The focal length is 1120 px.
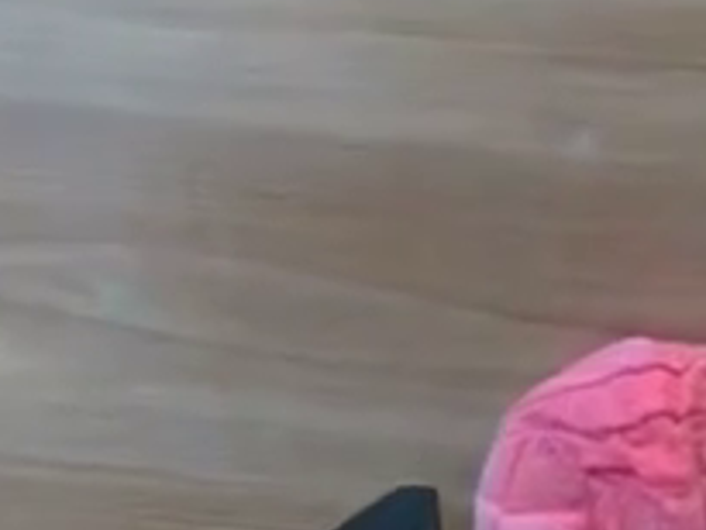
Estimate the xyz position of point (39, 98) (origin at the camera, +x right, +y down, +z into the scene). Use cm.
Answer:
(-2.8, -1.5, 11.3)

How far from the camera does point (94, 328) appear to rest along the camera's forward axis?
0.388ft

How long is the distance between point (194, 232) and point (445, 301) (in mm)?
25

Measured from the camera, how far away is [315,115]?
106 mm

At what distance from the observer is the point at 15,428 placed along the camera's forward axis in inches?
4.87

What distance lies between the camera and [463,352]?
10.8cm

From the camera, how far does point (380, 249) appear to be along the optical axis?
107 millimetres

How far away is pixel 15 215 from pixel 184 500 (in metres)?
0.033

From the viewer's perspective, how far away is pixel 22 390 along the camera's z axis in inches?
4.81

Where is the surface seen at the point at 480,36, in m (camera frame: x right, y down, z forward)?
(0.012, -0.020, 0.100)

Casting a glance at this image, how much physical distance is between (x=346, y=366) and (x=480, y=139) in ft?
0.086

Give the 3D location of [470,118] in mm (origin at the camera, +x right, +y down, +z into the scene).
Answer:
(11, -13, 102)

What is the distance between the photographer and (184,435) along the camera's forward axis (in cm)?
11.8

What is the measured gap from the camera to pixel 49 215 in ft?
0.382

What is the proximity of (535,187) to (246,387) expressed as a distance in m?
0.036

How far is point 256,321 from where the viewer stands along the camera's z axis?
113mm

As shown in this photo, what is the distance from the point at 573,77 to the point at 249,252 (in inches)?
1.38
